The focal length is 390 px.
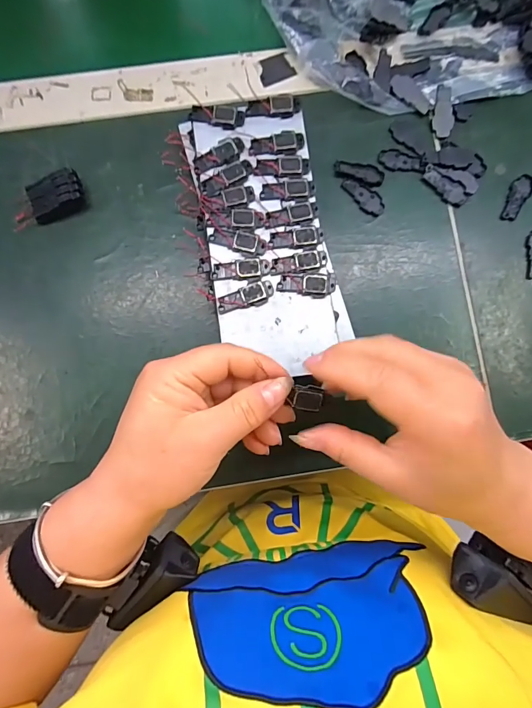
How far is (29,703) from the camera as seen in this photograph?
9.10 inches

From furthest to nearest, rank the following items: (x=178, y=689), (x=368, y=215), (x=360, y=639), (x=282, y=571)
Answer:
(x=368, y=215) → (x=282, y=571) → (x=360, y=639) → (x=178, y=689)

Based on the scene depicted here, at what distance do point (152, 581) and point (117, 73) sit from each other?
375 mm

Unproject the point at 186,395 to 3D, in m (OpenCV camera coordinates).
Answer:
(-0.041, 0.021, 0.199)

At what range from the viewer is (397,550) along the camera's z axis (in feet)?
0.843

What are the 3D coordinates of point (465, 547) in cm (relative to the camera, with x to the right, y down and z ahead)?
(12.3, 12.0, 23.9)

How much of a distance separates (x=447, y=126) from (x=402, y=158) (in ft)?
0.145

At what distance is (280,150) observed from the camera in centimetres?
27.8

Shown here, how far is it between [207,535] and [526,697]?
0.773ft

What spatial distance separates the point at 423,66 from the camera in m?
0.314

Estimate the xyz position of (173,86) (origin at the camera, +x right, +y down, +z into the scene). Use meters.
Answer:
(-0.074, -0.213, 0.311)

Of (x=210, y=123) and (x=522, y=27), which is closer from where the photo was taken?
(x=210, y=123)

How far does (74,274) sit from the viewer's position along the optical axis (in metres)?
0.294

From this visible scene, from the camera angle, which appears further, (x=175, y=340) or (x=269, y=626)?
(x=175, y=340)

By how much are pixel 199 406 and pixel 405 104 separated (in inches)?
11.40

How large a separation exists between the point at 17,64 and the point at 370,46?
358 mm

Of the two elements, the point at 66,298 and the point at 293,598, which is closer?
the point at 293,598

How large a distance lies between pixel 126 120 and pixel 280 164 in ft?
0.446

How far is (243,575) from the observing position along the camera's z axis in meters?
0.239

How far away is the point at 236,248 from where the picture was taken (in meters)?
0.268

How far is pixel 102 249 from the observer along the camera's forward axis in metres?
0.297

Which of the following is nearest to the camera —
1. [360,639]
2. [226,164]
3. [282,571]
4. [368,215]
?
[360,639]

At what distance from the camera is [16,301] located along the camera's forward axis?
291 millimetres
